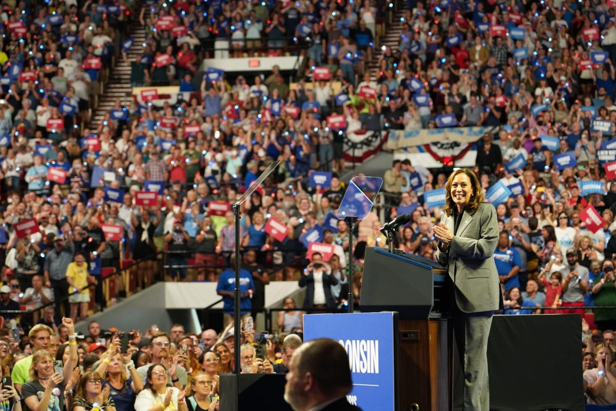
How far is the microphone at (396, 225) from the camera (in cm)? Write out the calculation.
Edges: (381, 232), (411, 214)
Physical span across the view ≈ 20.9 cm
Apparent span = √((411 − 381)² + (232 − 214)²) = 35 px
Focal length ≈ 1970 px
Depth = focal length × physical span / apparent span = 1970 × 20.9 / 35 = 1176.4 cm
